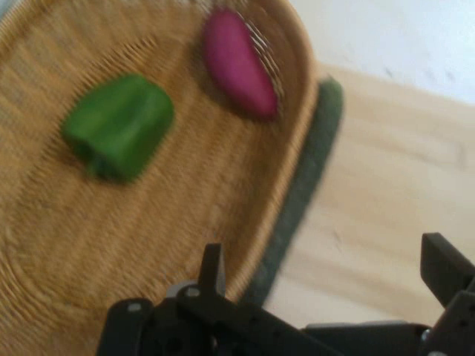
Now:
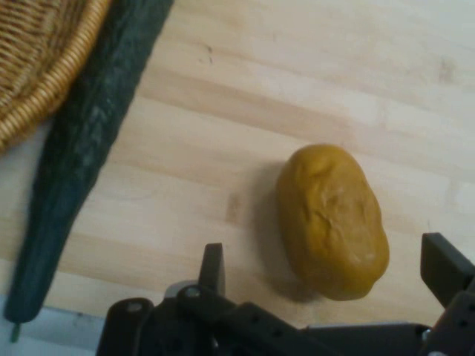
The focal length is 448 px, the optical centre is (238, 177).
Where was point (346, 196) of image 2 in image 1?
out of view
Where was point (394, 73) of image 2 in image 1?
out of view
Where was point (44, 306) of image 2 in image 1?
out of view
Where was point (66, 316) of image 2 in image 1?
out of view
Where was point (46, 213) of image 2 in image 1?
out of view
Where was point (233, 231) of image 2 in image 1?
out of view
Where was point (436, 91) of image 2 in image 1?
out of view
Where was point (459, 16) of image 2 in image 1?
out of view
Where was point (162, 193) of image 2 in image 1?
out of view
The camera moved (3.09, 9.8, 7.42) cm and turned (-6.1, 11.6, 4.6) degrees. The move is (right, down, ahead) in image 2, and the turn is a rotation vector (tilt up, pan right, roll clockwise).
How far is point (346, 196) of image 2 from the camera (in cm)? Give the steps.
Match in image 1: out of view, so can't triangulate
Depth ≈ 24.9 cm
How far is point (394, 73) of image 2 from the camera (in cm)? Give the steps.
Match in image 1: out of view, so can't triangulate
Depth ≈ 33.7 cm
